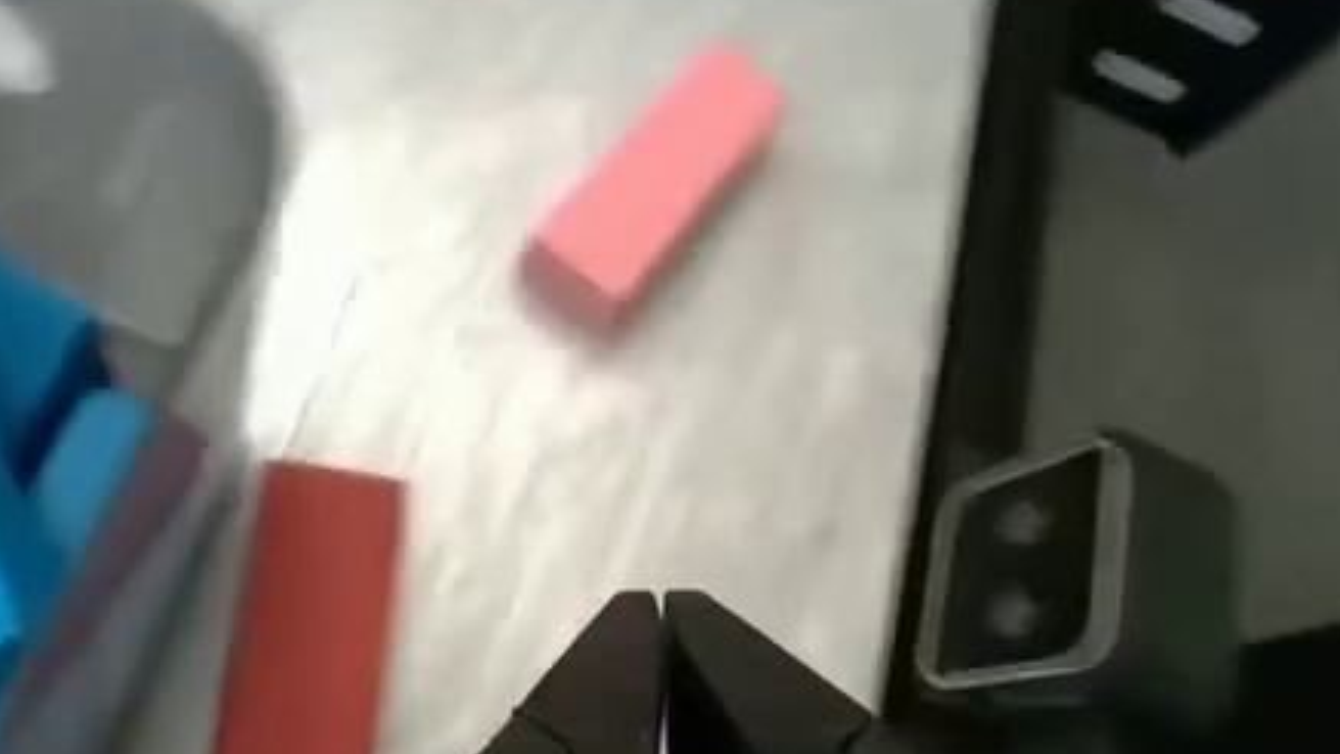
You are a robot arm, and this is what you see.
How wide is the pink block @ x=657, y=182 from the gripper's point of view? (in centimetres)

~2.5 centimetres

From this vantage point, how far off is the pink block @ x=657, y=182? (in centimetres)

~20.9 centimetres

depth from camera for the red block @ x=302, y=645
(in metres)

~0.162 metres

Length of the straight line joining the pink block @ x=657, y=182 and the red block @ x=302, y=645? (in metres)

~0.119 metres

